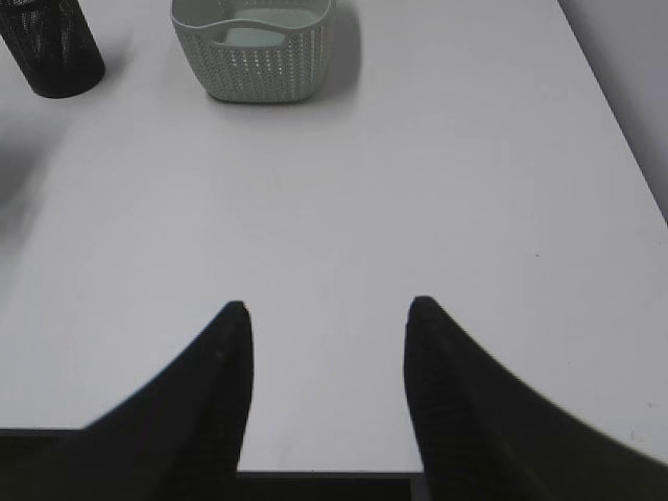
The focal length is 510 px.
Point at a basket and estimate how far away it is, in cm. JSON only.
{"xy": [254, 51], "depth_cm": 45.6}
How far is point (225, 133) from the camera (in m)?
0.49
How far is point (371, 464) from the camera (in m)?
0.30
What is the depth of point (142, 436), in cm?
6.8
